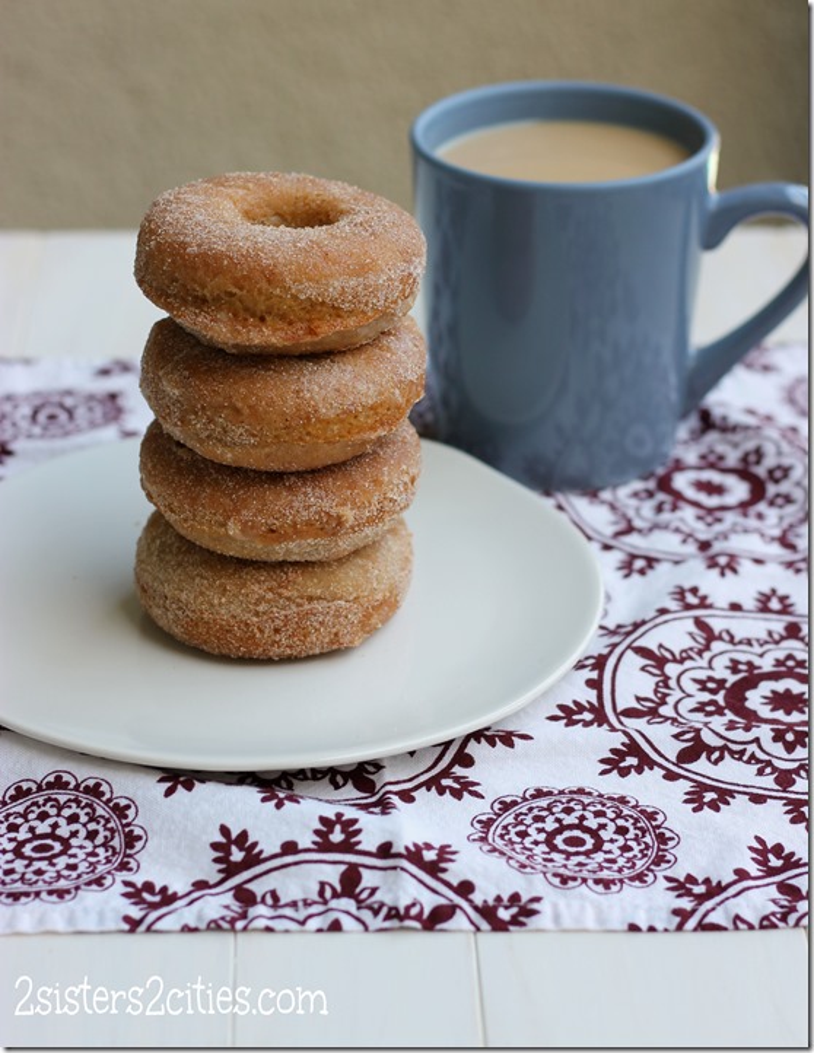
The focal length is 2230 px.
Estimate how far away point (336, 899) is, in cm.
52.1
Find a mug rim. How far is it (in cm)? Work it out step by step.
Pixel: (559, 89)
Endpoints: (410, 130), (716, 136)
Size in pixels = √((716 - 410)² + (136 - 130)²) = 306 px
True size ≈ 9.5 cm
Depth = focal length · true size / size in pixels = 2230 · 9.5 / 306 = 69.2 cm
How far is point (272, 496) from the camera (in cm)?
56.7
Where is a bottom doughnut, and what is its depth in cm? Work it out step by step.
Pixel: (267, 594)
Endpoints: (136, 591), (401, 597)
Size in pixels = √((401 - 136)² + (597 - 591)²) = 265 px
True size ≈ 6.9 cm
Depth = focal length · true size / size in pixels = 2230 · 6.9 / 265 = 58.1 cm
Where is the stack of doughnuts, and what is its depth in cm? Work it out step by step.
Pixel: (276, 413)
Endpoints: (276, 658), (285, 177)
Size in pixels = √((285 - 276)² + (658 - 177)²) = 481 px
True size ≈ 12.2 cm
Depth = focal length · true size / size in pixels = 2230 · 12.2 / 481 = 56.6 cm
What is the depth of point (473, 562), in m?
0.632
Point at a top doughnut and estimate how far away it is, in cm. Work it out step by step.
Pixel: (279, 263)
Endpoints: (136, 251), (422, 272)
Size in pixels = √((422 - 136)² + (272 - 251)²) = 287 px
True size ≈ 7.1 cm
Depth = focal length · true size / size in pixels = 2230 · 7.1 / 287 = 55.2 cm
